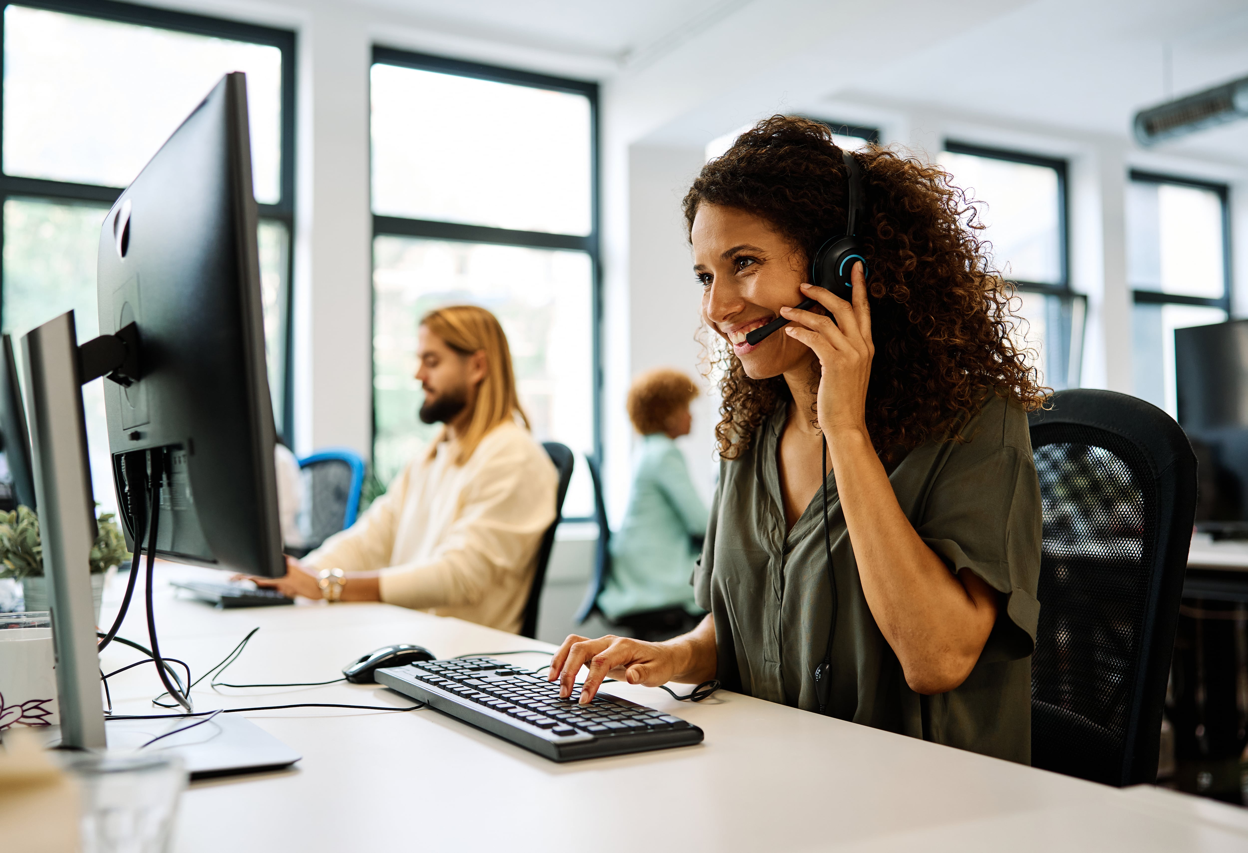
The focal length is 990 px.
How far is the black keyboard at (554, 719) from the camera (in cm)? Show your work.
Opposite edges: (376, 670), (703, 737)
Real size ~ 29.4 cm
Size in the image = sqrt((703 - 376)**2 + (737 - 670)**2) = 334 px
Distance from the camera = focal length * real size / size in the image = 990 * 29.4 / 334 = 87.1 cm
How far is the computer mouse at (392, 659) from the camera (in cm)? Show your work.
Opposite edges: (345, 677), (424, 647)
Real size ~ 9.6 cm
Size in the image = sqrt((424 - 345)**2 + (677 - 647)**2) = 85 px
Distance from the camera = focal length * real size / size in the image = 990 * 9.6 / 85 = 111.8 cm
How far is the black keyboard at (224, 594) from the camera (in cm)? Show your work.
Opposite edges: (171, 582), (293, 602)
Real size ~ 23.0 cm
Size in the image = sqrt((293 - 171)**2 + (602 - 582)**2) = 124 px
Distance from the camera = focal length * real size / size in the image = 990 * 23.0 / 124 = 183.6 cm
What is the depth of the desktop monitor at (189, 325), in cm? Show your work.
Opposite edges: (227, 72), (271, 578)
Real size ~ 39.9 cm
Size in the image = sqrt((271 - 227)**2 + (578 - 72)**2) = 508 px
Distance from the camera = focal length * real size / size in the image = 990 * 39.9 / 508 = 77.8 cm
